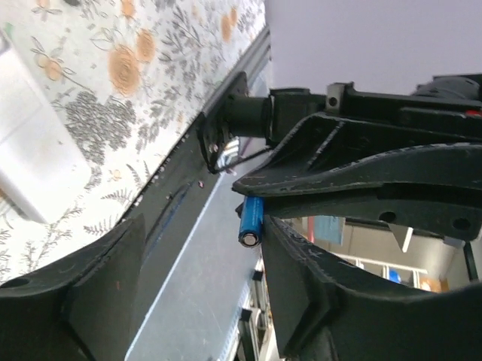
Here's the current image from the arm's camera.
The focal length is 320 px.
the small blue cylindrical battery approach depth from the gripper tips:
0.012 m
side shift to align with the small blue cylindrical battery:
0.023 m right
